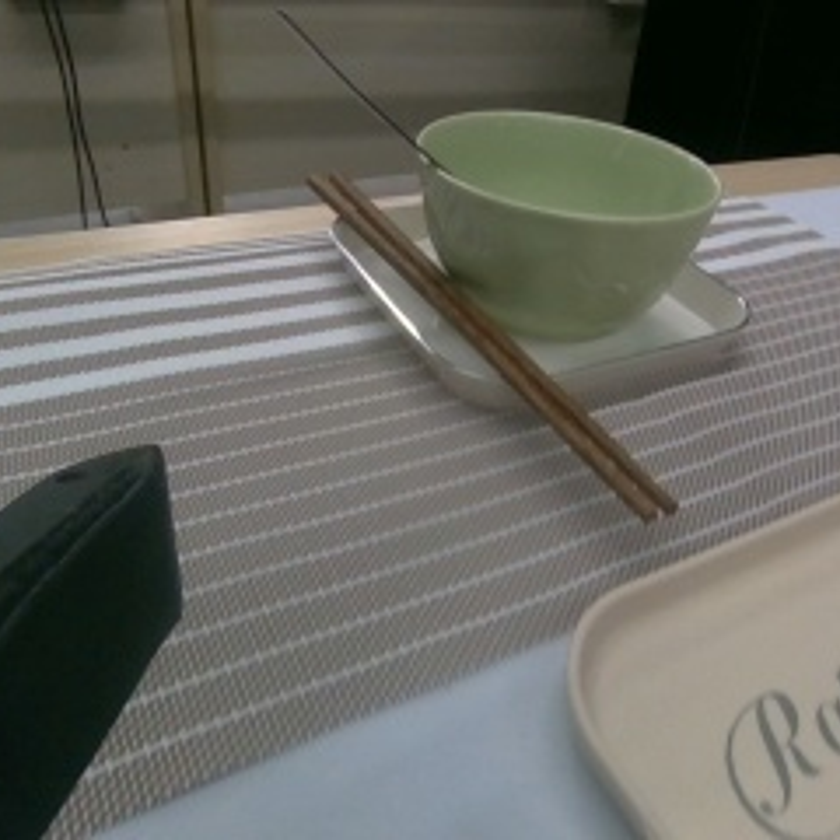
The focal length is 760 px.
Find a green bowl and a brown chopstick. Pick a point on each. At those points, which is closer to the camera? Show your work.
Green bowl: pixel (547, 243), depth ≈ 26.2 cm
Brown chopstick: pixel (607, 456), depth ≈ 23.5 cm
Comparison: 23.5 < 26.2
Closer to the camera: brown chopstick
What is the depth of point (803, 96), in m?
1.38
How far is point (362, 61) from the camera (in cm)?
145.2
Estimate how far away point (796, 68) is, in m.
1.36
